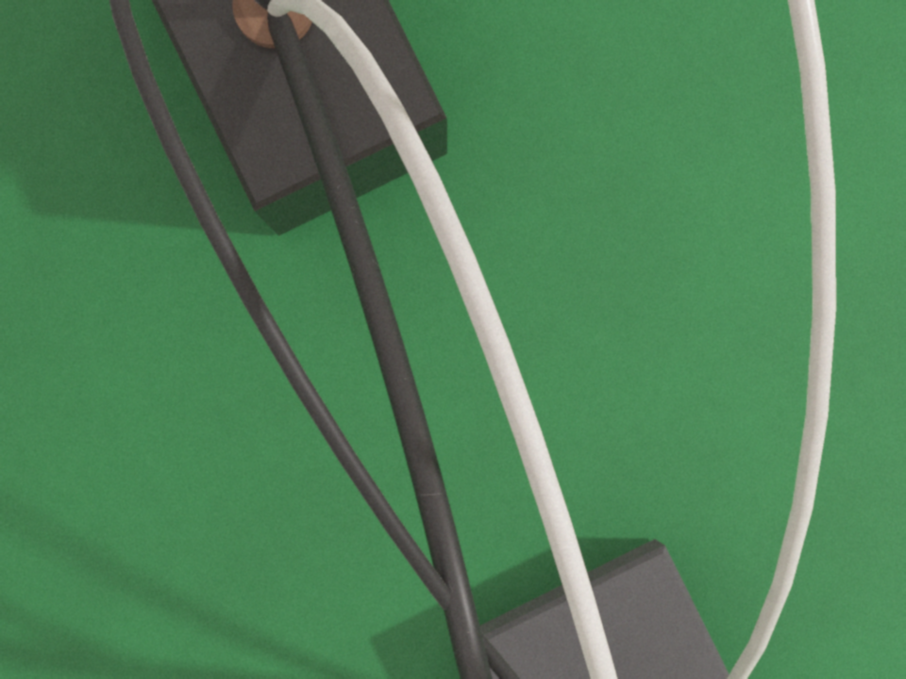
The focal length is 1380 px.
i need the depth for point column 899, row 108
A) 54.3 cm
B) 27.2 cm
A
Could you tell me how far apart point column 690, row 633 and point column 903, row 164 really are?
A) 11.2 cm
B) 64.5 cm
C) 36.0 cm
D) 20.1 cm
D
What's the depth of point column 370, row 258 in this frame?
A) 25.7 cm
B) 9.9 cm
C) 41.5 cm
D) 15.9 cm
C
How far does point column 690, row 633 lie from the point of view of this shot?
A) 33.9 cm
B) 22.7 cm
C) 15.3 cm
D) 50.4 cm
D
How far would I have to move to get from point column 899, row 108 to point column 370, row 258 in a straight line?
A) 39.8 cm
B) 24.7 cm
B
